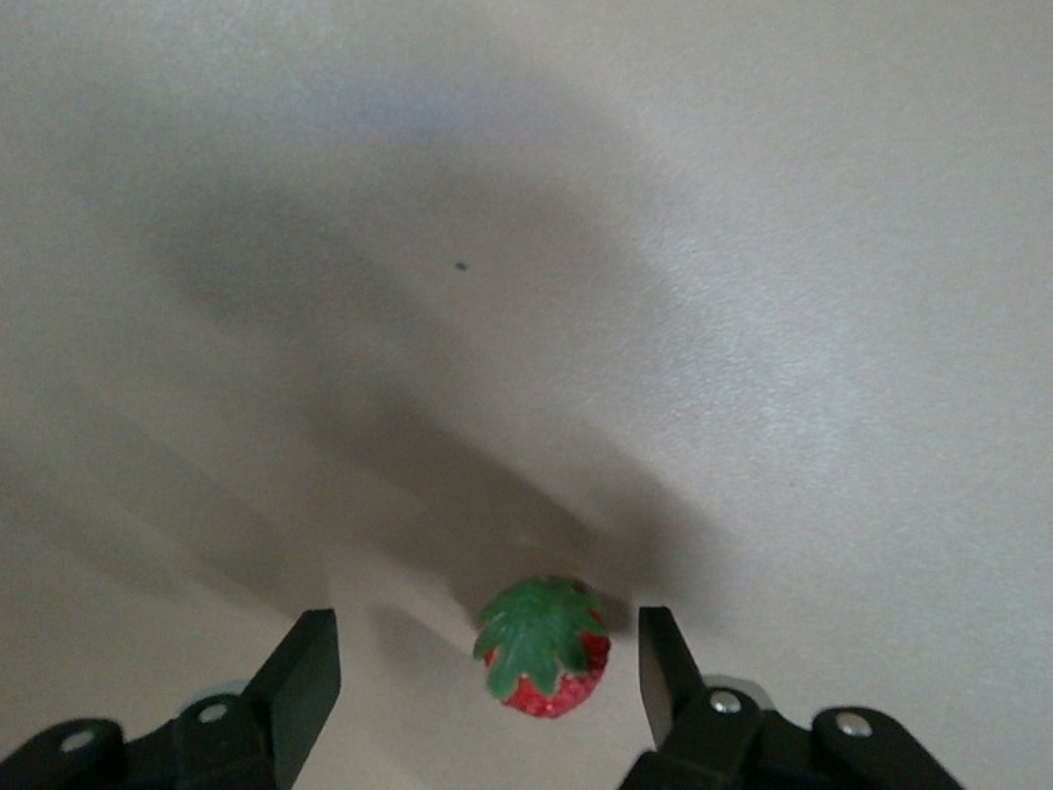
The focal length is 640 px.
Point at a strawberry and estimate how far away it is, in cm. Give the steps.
Location: (543, 645)
Endpoints: (516, 585), (568, 709)
Span in pixels = sqrt((568 - 516)^2 + (709 - 585)^2) = 134 px
True span: about 2.9 cm
Distance from the camera = focal length * true span / span in pixels = 640 * 2.9 / 134 = 13.9 cm
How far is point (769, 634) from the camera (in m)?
0.161
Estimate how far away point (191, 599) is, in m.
0.166
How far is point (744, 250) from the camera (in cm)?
14.0
